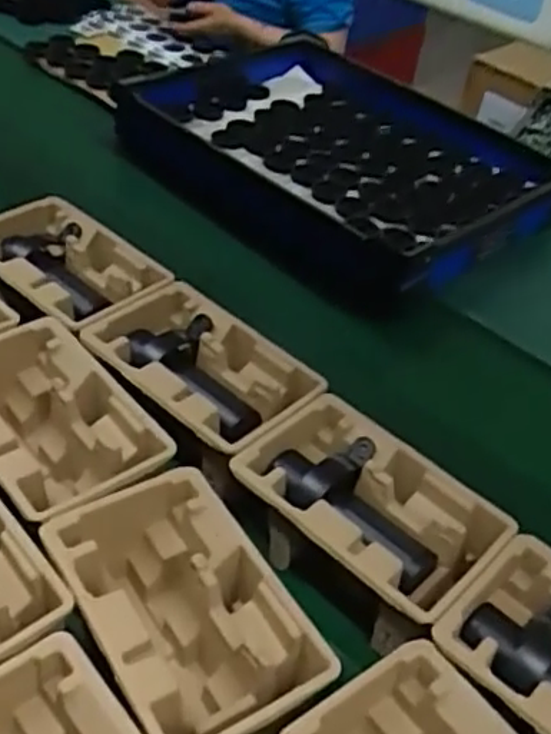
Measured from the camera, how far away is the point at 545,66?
1.71 metres

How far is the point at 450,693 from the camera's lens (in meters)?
0.59

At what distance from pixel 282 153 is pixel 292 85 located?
23.3 centimetres

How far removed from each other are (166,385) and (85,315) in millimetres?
139

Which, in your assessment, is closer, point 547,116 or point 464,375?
point 464,375

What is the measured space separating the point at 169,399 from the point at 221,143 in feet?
2.18

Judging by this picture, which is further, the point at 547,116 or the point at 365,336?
the point at 547,116

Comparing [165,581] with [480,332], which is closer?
[165,581]

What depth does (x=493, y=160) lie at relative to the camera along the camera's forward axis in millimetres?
1322

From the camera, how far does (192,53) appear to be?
1.57 metres

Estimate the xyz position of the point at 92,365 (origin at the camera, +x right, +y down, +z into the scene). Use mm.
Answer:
(-178, -1, 791)

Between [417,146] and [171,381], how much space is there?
2.466ft

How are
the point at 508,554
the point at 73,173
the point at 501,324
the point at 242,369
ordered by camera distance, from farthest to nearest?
the point at 73,173
the point at 501,324
the point at 242,369
the point at 508,554

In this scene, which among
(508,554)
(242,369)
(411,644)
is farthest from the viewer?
(242,369)

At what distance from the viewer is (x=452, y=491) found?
2.461 feet

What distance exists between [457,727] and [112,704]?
0.24 metres

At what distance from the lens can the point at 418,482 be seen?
76.2 centimetres

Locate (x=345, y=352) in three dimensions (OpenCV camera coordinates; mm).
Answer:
(105, -21, 1225)

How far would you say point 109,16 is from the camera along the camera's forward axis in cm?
162.7

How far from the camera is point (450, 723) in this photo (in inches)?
22.76

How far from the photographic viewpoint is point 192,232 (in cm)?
127.3

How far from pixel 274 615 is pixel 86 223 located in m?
0.55

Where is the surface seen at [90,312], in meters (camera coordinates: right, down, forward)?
(-0.197, -0.058, 0.869)
